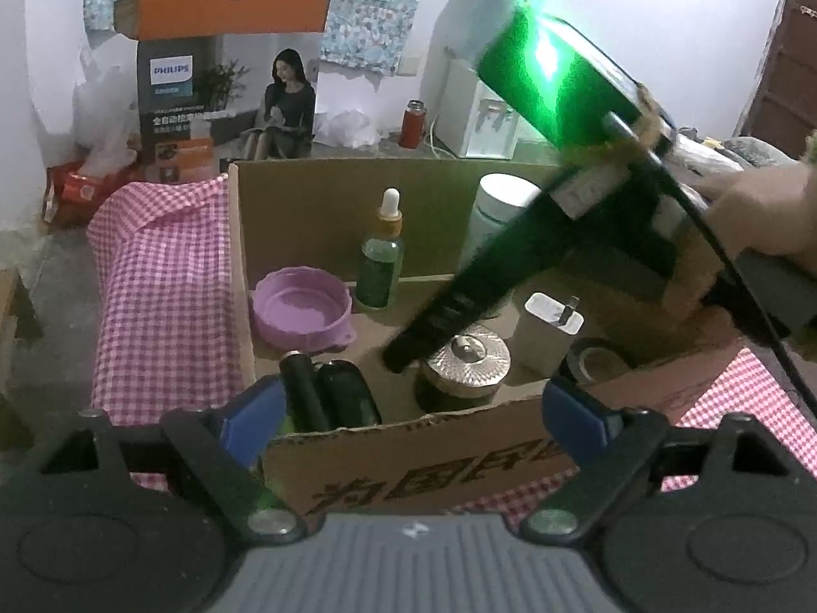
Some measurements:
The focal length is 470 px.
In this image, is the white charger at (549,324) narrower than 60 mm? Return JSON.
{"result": true}

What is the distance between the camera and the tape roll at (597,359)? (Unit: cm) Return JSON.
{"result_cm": 35}

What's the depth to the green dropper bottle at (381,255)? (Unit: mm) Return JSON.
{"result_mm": 345}

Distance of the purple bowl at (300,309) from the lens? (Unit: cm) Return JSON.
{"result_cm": 35}

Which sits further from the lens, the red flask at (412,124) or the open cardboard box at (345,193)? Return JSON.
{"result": "red flask"}

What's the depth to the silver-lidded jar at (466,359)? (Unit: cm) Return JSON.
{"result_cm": 29}

